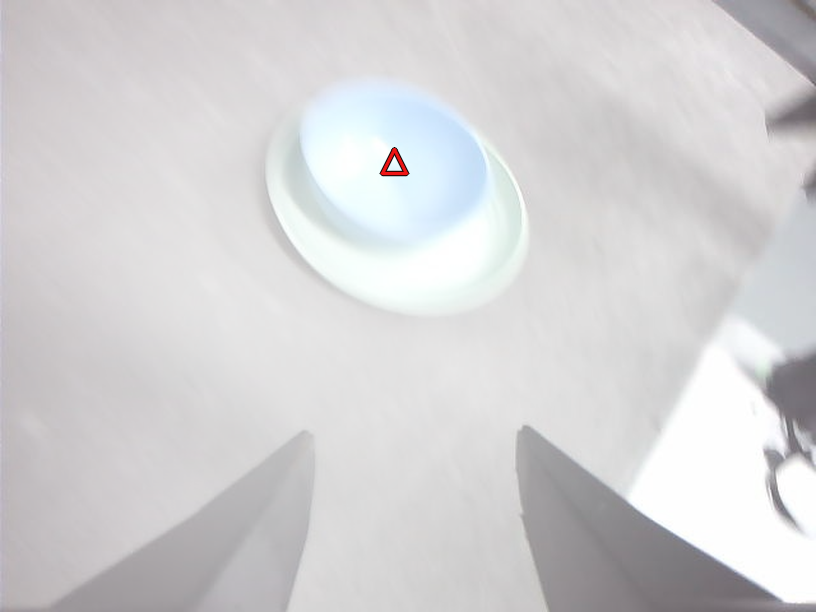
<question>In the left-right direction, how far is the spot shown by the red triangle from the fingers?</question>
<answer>20 mm left.</answer>
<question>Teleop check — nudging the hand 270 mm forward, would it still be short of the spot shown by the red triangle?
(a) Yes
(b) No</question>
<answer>a</answer>
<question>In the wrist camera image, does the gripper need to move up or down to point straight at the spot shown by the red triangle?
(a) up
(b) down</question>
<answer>a</answer>
